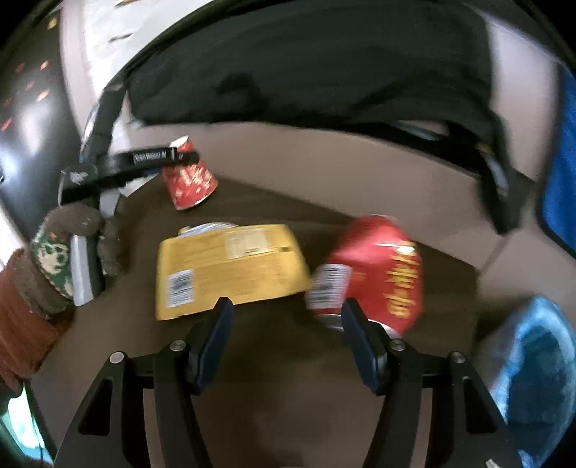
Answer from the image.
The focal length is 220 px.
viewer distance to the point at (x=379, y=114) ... 16.6 centimetres
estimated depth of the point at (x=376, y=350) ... 7.2 centimetres
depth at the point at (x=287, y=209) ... 28.2 centimetres
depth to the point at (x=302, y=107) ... 19.7 centimetres
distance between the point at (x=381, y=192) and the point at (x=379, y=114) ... 8.7 centimetres
